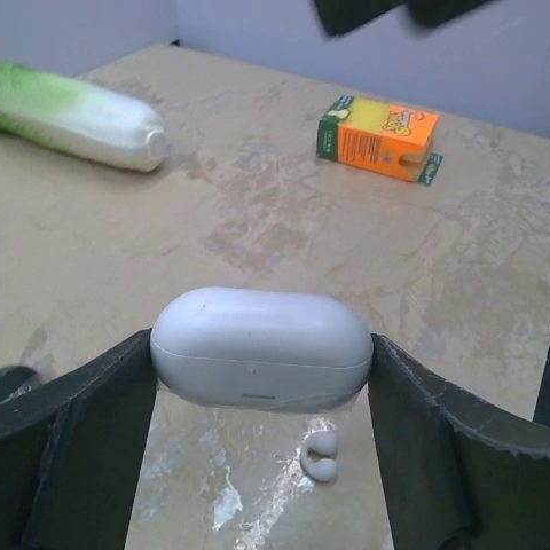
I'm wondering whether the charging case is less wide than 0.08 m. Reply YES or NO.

YES.

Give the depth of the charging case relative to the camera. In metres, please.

Approx. 0.124 m.

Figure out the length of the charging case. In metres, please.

Approx. 0.064 m.

